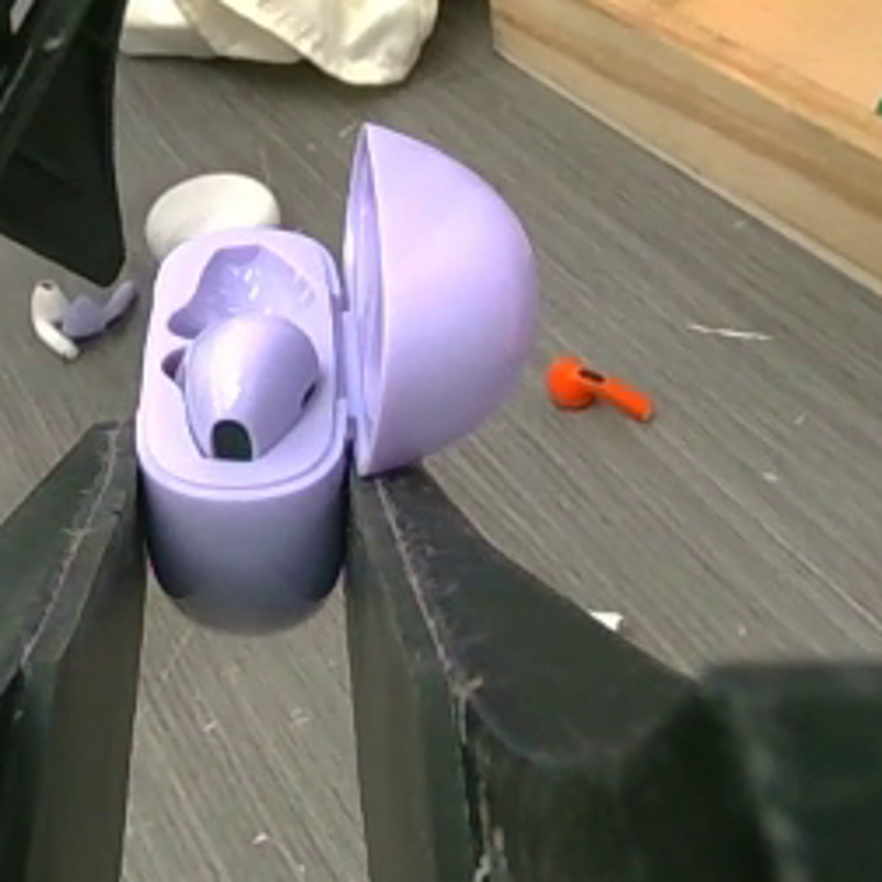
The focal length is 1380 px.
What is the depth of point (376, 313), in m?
0.12
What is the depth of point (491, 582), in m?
0.10
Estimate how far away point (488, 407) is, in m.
0.13
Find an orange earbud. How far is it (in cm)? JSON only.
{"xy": [575, 386], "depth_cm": 40.9}
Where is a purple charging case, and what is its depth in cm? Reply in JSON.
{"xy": [411, 323], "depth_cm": 12.1}
